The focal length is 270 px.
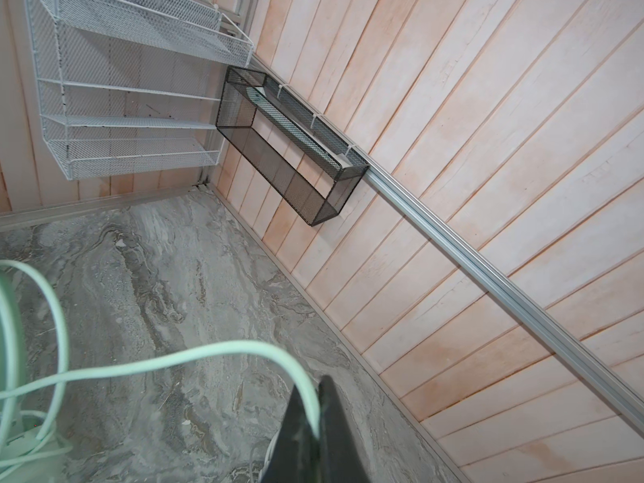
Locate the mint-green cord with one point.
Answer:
(195, 355)

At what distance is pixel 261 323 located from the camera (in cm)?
63.5

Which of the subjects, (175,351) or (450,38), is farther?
(175,351)

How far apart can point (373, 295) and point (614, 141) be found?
1.575ft

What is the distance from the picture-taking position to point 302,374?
0.084m

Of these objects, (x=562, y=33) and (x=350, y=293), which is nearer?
(x=562, y=33)

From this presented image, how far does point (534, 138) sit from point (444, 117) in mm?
142

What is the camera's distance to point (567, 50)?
39.9cm

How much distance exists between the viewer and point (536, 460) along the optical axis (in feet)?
1.880

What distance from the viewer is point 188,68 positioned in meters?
0.616

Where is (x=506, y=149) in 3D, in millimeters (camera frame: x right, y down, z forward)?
(310, -146, 467)

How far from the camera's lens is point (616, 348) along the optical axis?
0.458m

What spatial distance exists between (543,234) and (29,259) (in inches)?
36.43

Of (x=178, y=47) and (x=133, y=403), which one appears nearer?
(x=133, y=403)

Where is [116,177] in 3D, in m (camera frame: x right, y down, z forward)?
(-0.547, -0.160, 0.693)

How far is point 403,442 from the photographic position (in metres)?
0.622

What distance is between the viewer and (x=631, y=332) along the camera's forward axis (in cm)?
44.3

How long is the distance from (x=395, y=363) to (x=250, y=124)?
0.681 metres
